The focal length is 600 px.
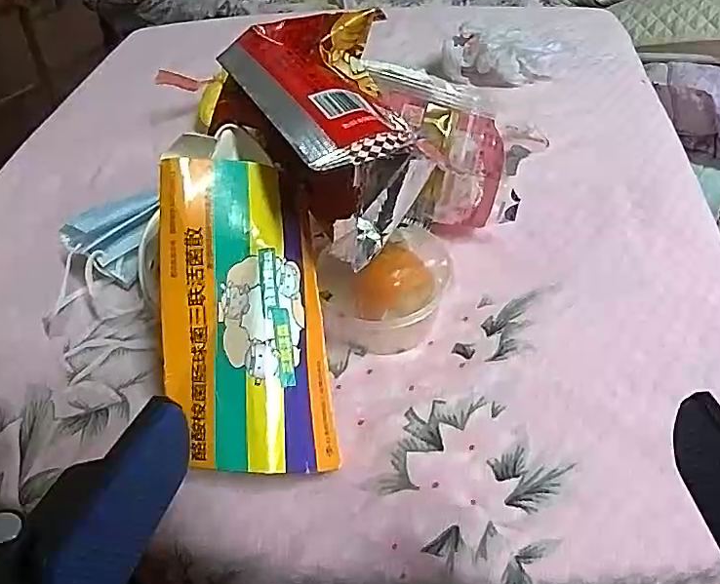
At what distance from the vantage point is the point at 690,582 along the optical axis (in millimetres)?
172

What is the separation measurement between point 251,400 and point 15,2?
1.55m

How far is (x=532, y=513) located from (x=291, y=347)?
0.328ft

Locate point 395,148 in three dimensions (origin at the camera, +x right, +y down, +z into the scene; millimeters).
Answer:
(10, -42, 172)

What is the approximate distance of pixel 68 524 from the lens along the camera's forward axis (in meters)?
0.08

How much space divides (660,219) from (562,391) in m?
0.12

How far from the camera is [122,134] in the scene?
1.333ft

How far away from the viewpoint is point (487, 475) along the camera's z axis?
206 mm

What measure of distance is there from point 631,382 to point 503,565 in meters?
0.09

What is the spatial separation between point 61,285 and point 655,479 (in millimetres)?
298

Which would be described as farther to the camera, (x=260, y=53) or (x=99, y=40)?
(x=99, y=40)

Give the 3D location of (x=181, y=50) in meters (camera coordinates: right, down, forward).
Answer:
(-0.168, -0.215, 0.503)

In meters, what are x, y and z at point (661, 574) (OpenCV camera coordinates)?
(0.100, 0.101, 0.173)

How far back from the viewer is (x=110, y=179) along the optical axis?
0.37m

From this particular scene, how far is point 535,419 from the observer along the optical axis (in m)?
0.22

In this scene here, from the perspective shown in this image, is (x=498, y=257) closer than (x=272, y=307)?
No

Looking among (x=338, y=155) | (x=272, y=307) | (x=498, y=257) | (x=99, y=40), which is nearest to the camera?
(x=338, y=155)

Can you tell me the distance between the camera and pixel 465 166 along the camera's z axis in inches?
9.62

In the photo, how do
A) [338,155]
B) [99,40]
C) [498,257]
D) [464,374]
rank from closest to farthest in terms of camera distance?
1. [338,155]
2. [464,374]
3. [498,257]
4. [99,40]

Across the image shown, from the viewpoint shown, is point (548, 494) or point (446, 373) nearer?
point (548, 494)

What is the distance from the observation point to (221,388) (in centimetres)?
18.9

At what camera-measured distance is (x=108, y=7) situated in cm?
132.2

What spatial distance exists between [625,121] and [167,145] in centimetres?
30.1
